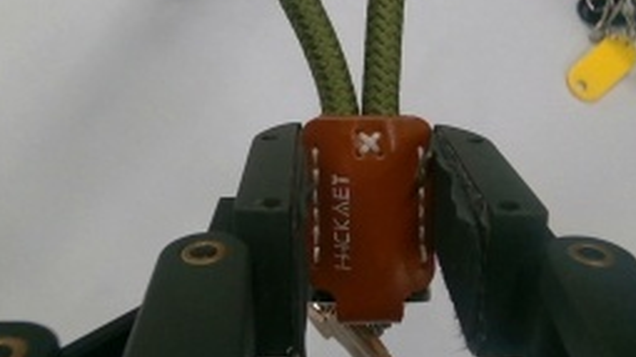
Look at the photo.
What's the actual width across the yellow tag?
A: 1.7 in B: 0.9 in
B: 0.9 in
